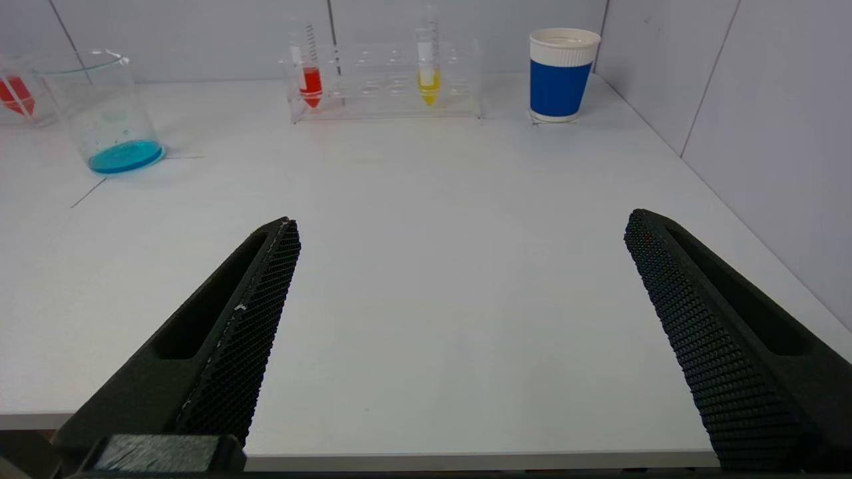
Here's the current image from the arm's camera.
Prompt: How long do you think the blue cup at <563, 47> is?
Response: about 0.11m

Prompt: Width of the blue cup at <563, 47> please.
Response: about 0.06m

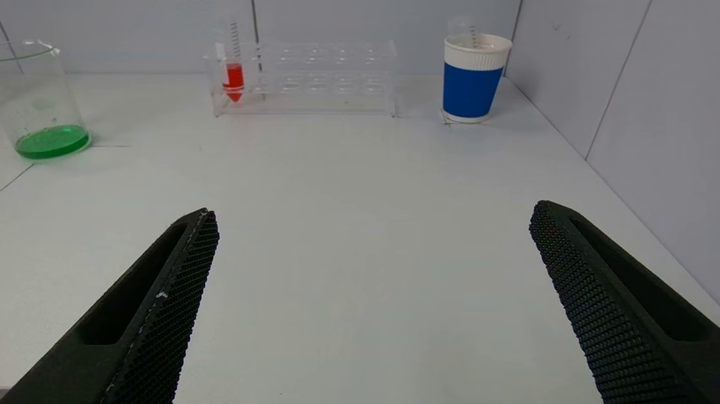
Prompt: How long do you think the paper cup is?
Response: about 0.11m

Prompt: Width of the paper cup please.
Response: about 0.06m

